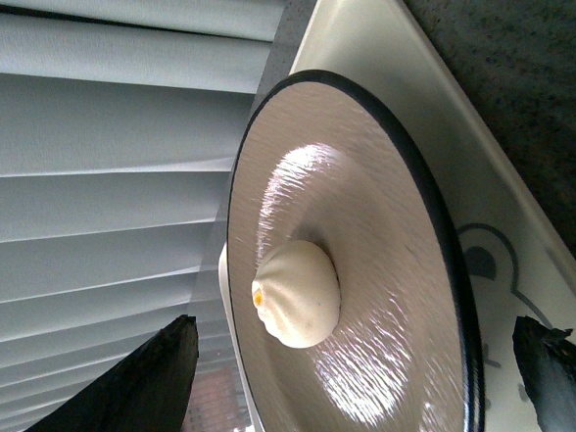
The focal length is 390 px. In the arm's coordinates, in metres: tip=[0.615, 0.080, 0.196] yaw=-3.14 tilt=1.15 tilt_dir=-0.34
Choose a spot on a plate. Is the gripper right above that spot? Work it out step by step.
Plate: at (386, 396)
Where the gripper would land: (522, 292)
Gap right in the image ~ -0.041 m
Gap up in the image ~ -0.058 m
Image right, in the arm's axes = (cos(yaw), sin(yaw)) = (cos(-3.14), sin(-3.14)) = (-1.000, -0.002)
Image up, in the arm's axes = (-sin(yaw), cos(yaw)) = (0.002, -1.000)
Move = gap right * image right + gap up * image up = -0.041 * (-1.000, -0.002) + (-0.058) * (0.002, -1.000) = (0.041, 0.058) m
New position = tip + move = (0.615, 0.080) + (0.041, 0.058) = (0.656, 0.138) m
Length of the move = sqrt(0.041**2 + 0.058**2) = 0.071 m
Lined up (within 0.02 m)? 0.071 >= 0.02, so no
